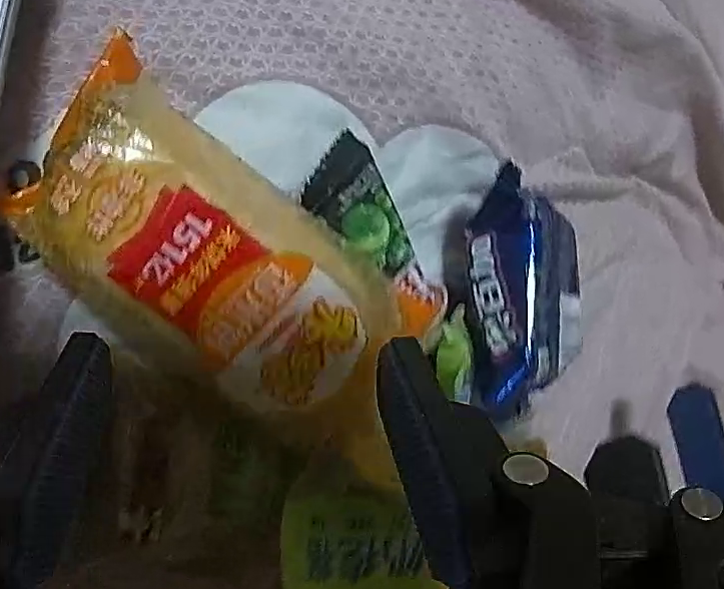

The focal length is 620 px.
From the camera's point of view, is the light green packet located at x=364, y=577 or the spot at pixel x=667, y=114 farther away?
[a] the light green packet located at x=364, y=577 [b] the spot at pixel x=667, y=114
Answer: b
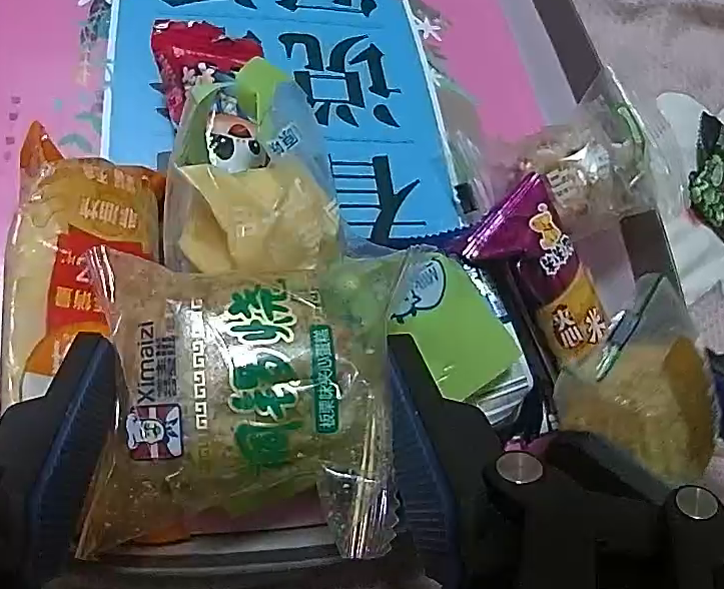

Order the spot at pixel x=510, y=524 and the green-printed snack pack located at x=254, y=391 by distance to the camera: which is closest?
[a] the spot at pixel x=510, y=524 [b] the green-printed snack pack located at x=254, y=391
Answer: a
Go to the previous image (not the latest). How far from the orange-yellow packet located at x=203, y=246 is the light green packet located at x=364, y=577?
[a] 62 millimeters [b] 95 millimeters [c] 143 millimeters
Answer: b
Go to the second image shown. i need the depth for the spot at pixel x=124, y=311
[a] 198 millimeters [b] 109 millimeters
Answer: b
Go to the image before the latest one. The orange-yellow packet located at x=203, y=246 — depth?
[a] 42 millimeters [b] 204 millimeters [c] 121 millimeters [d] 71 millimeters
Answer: c
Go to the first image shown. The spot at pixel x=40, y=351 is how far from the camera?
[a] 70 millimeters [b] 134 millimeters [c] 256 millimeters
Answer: b
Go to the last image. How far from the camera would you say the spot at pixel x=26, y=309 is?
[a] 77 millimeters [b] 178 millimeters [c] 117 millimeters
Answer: c
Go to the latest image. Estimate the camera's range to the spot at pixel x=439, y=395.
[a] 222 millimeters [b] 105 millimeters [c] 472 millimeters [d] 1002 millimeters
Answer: b
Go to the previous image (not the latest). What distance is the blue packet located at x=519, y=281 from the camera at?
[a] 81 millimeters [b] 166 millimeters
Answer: b
